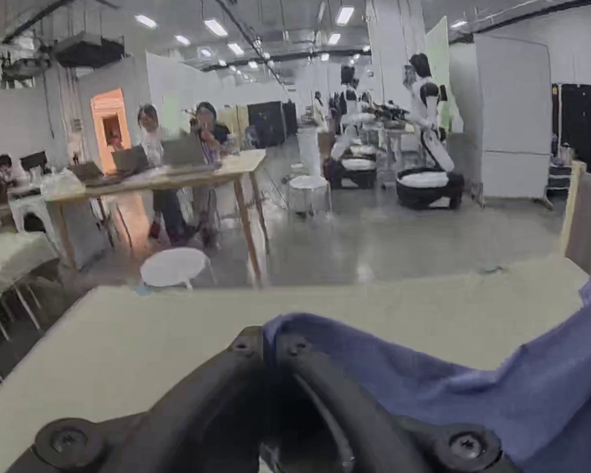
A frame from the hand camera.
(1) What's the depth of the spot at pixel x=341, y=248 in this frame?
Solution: 220 cm
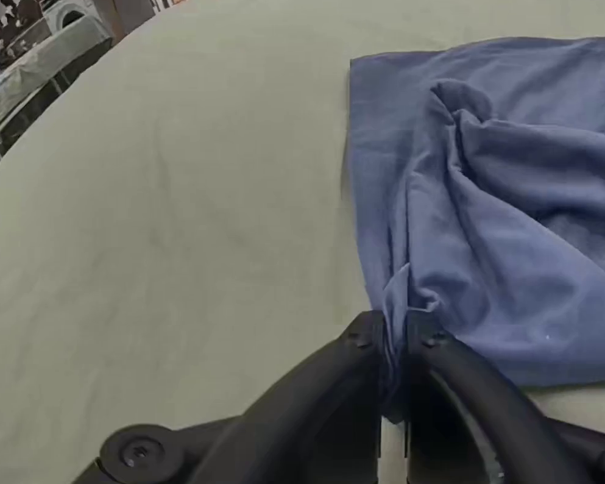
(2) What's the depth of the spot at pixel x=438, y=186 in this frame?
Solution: 16 cm
